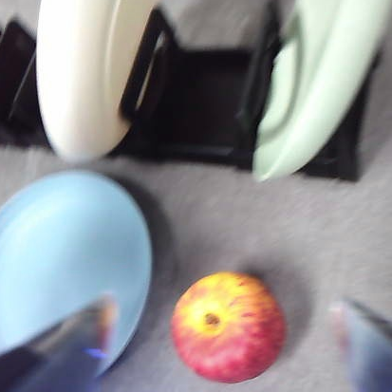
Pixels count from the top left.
**Could you tell me the width of the apple at [229, 326] in inches? No need to be exact. Number only.**
3

**Give me the depth of the apple at [229, 326]. (in inches) No need to be exact. Number only.**
10

